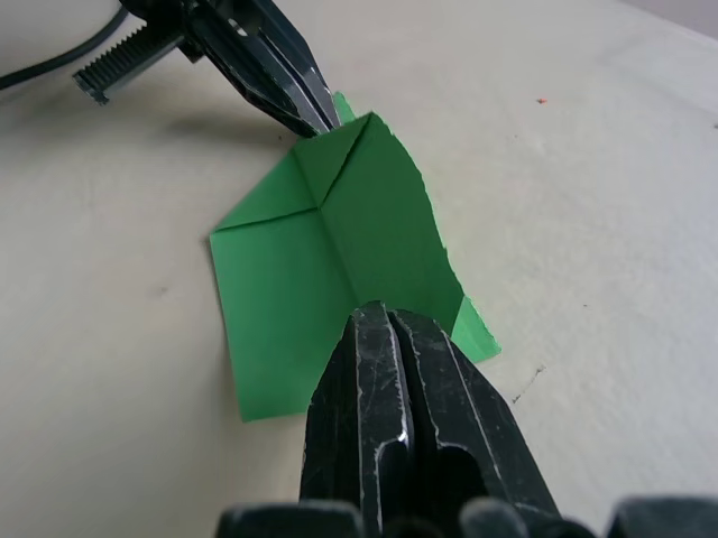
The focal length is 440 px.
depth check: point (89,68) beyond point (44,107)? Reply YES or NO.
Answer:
NO.
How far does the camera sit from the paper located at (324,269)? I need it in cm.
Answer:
Roughly 15.0cm.
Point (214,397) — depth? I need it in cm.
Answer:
Roughly 12.6cm.
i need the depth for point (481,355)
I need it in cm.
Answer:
Roughly 12.9cm.
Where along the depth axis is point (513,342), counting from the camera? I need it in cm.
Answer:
Roughly 13.1cm.
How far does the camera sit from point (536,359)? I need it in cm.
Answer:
Roughly 12.7cm.
